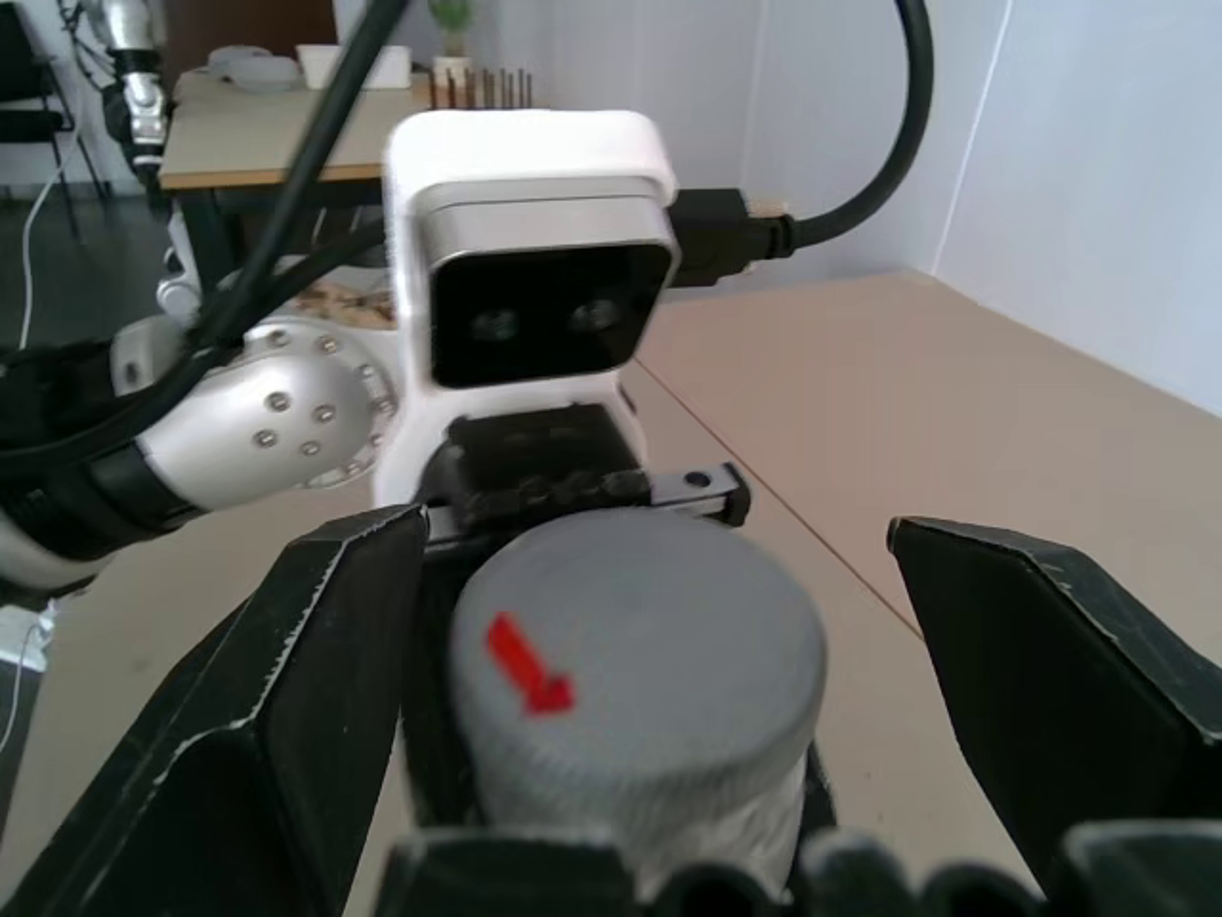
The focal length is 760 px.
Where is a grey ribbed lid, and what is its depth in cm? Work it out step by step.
Location: (642, 660)
Endpoints: (451, 670), (823, 670)
Size in the image = 823 - 451 = 372 px
Actual size: about 4.6 cm
Depth = focal length * actual size / size in the image = 760 * 4.6 / 372 = 9.4 cm
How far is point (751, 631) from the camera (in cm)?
9.4
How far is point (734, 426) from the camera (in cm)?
55.4
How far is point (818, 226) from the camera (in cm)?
15.3
